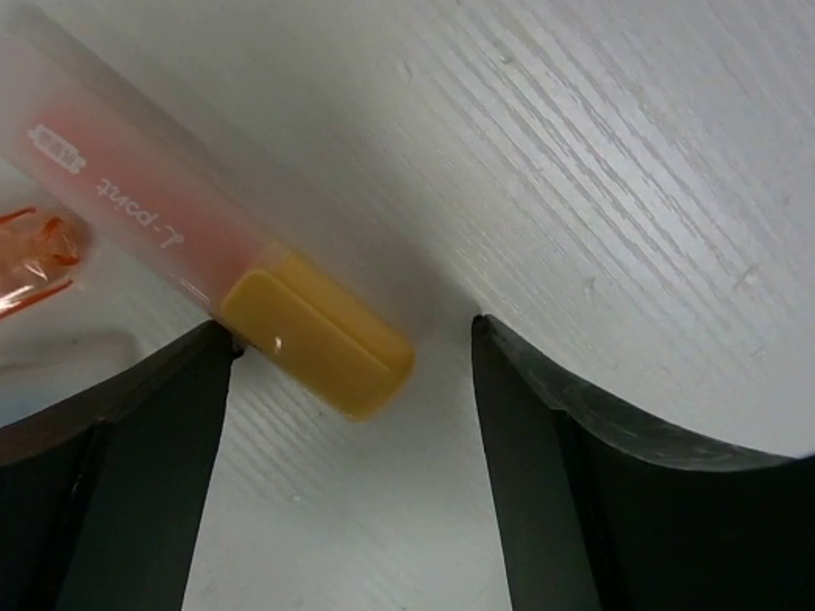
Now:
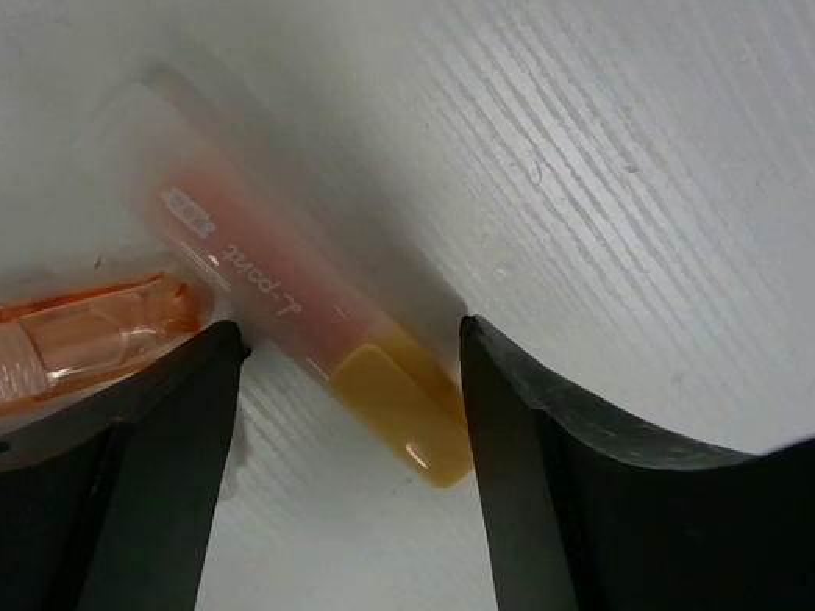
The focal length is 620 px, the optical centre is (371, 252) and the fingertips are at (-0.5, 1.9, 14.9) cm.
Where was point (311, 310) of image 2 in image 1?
[195, 240]
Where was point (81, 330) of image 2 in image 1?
out of view
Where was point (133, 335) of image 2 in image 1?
[11, 275]
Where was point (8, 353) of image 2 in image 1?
out of view
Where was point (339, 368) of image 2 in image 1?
[228, 296]
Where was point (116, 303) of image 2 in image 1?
out of view
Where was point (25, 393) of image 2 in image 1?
out of view
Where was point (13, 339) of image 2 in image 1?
out of view
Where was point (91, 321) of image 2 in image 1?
out of view
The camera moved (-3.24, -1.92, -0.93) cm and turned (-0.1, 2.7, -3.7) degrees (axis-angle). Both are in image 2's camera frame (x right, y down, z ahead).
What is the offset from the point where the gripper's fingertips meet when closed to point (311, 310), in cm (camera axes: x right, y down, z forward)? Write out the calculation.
Match in image 1: (195, 240)
Lens distortion: small
Corrected for the turn = (195, 240) rotated by (0.1, -2.7, 3.7) degrees = (164, 226)
Disparity in x = 164 − 311 = -147 px
Pixels from centre = 164 − 371 = -207 px
Depth = (focal length × move right − pixels from centre × move ahead) ÷ disparity = (620 × (-3.24) − (-207) × (-0.93)) ÷ (-147) = (-2008.8 − 192.51) ÷ (-147) = -2201.31 ÷ (-147) = 15.0 cm
Right of the camera = (x − centre x) × depth ÷ focal length = (311 − 371) × 15.0 ÷ 620 = -1.5 cm
Down from the camera = (y − centre y) × depth ÷ focal length = (310 − 252) × 15.0 ÷ 620 = 1.4 cm
From the fingertips = (right, down, depth) − fingertips = (-1.5, 1.4, 15.0) − (-0.5, 1.9, 14.9) = (-1.0, -0.5, 0.1) cm
Between the fingers? yes
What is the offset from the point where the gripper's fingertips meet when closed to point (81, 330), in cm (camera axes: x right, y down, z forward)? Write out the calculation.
Match in image 1: out of view, so can't triangulate
Depth ≈ 14.0 cm
Right of the camera = (x − centre x) × depth ÷ focal length = (81 − 371) × 14.0 ÷ 620 = -6.5 cm
Down from the camera = (y − centre y) × depth ÷ focal length = (330 − 252) × 14.0 ÷ 620 = 1.8 cm
From the fingertips = (right, down, depth) − fingertips = (-6.5, 1.8, 14.0) − (-0.5, 1.9, 14.9) = (-6.0, -0.1, -0.9) cm
Between the fingers? no
